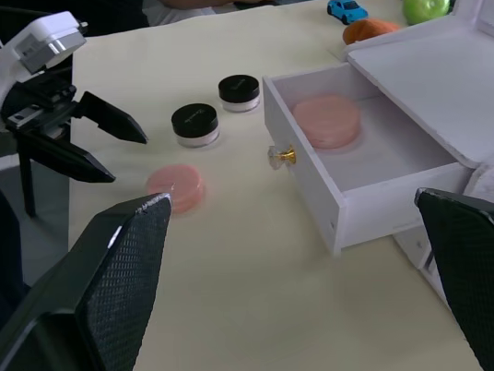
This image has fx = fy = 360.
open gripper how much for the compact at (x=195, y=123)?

roughly 5.1 cm

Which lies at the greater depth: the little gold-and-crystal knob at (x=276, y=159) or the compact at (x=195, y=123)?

My answer is the compact.

